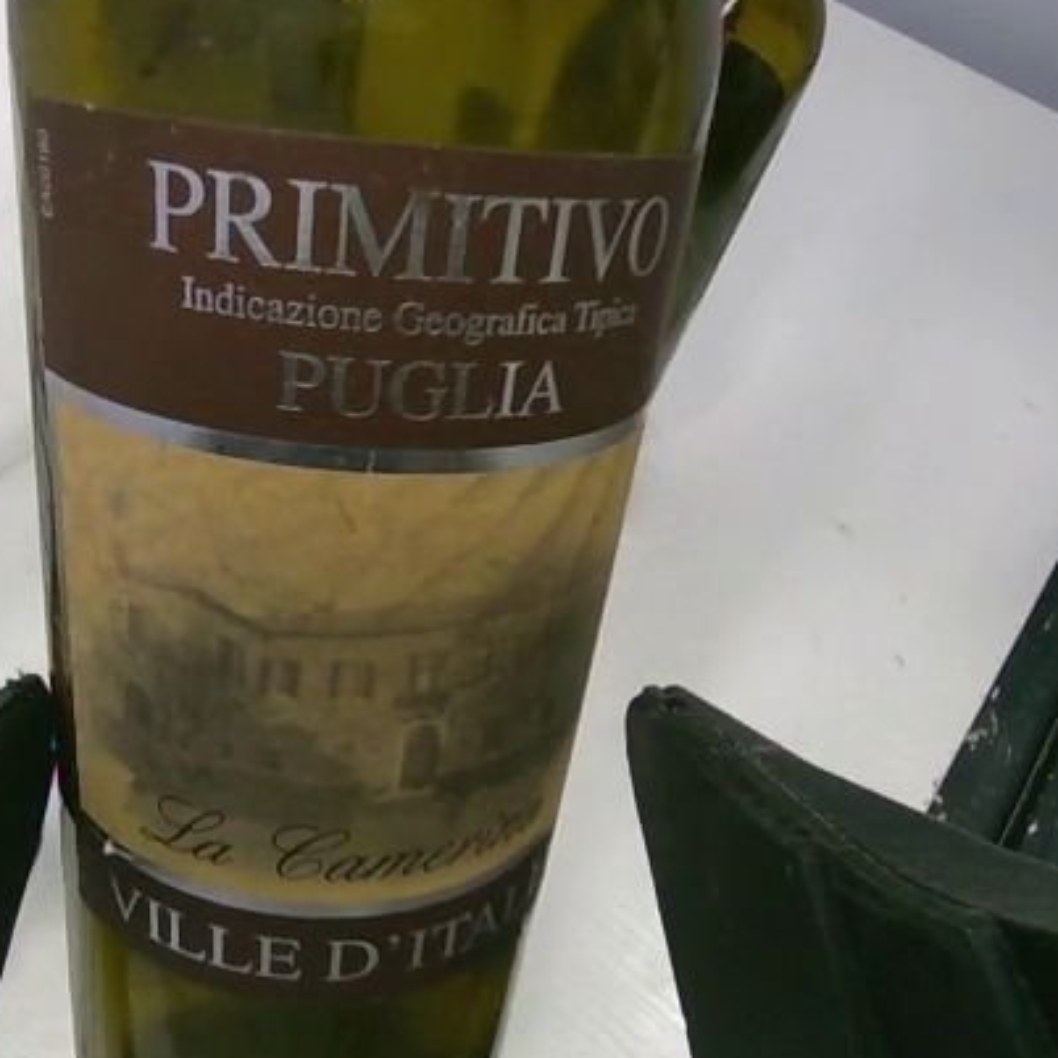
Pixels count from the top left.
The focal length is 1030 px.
Is the brown label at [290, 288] thinner than 5 centimetres across?
1. Yes
2. No
=> 1
Should the brown label be moved right or left so that it lands in the horizontal middle of the photo?
1. right
2. left
=> 1
